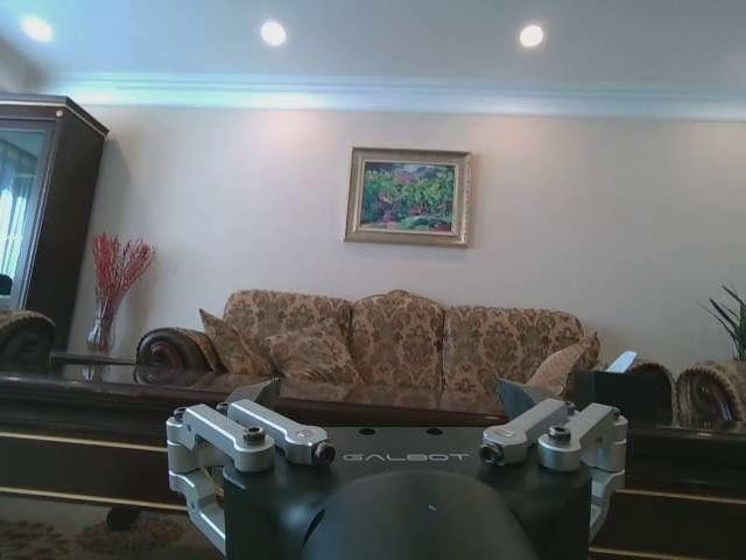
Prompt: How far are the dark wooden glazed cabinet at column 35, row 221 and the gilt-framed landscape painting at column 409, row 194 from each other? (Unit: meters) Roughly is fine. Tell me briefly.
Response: Approximately 2.3 metres.

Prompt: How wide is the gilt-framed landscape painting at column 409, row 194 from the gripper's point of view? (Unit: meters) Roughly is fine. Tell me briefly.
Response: The gilt-framed landscape painting at column 409, row 194: about 0.8 metres.

